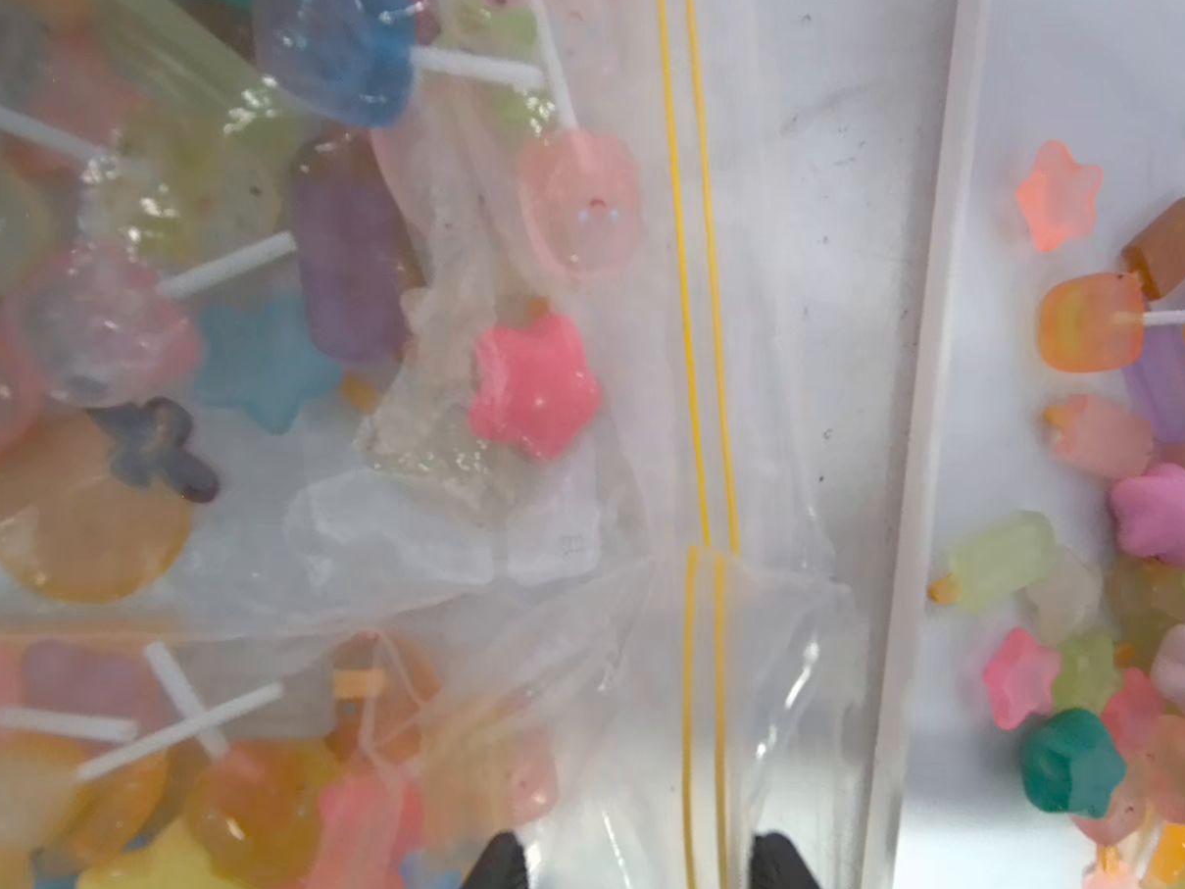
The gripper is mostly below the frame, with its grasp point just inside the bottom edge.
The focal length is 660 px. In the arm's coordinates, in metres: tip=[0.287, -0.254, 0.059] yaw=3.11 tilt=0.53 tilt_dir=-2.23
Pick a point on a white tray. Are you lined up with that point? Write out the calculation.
White tray: pixel (1151, 43)
Going straight down, the gripper lands at: (592, 766)
Error right in the picture ~ 0.134 m
Error up in the picture ~ 0.147 m
Picture right, in the arm's axes = (cos(yaw), sin(yaw)) = (cos(3.11), sin(3.11)) = (-1.000, 0.032)
Picture up, in the arm's axes = (-sin(yaw), cos(yaw)) = (-0.032, -1.000)
Move = error right * picture right + error up * picture up = 0.134 * (-1.000, 0.032) + 0.147 * (-0.032, -1.000) = (-0.139, -0.143) m
New position = tip + move = (0.287, -0.254) + (-0.139, -0.143) = (0.148, -0.397) m
Distance to move = sqrt((-0.139)**2 + (-0.143)**2) = 0.199 m
Lined up (within 0.02 m)? 0.199 >= 0.02, so no
